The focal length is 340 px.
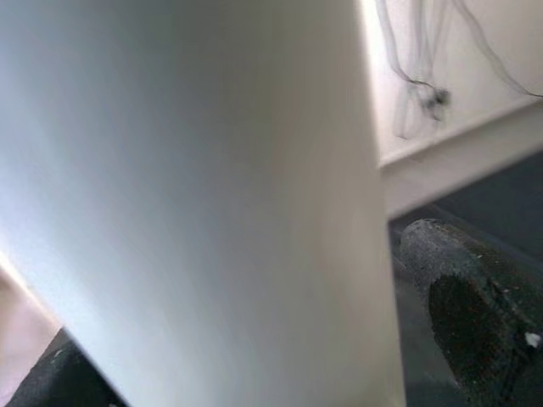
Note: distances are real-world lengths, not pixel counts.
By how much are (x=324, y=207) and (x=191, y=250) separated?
0.063ft

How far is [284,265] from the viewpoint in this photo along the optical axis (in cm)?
4.9

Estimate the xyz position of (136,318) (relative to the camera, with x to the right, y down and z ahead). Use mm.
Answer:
(-18, 16, 47)

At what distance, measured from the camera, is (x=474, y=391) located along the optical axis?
0.067m

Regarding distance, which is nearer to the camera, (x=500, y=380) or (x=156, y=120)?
(x=156, y=120)

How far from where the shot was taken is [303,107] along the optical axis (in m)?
0.042

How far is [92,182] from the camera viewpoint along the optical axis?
0.039 meters

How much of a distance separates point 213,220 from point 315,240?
0.65 inches

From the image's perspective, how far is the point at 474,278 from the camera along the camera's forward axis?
6.6cm

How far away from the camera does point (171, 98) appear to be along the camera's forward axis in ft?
0.118

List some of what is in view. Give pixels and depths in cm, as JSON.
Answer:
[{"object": "leg", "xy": [196, 203], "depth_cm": 4.1}]

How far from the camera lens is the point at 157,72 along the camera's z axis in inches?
1.38

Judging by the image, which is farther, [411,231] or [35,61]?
[411,231]

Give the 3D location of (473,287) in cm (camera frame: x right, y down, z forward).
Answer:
(4.0, 1.7, 6.6)

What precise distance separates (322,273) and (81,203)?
3.5cm

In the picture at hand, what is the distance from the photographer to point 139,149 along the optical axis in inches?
1.48
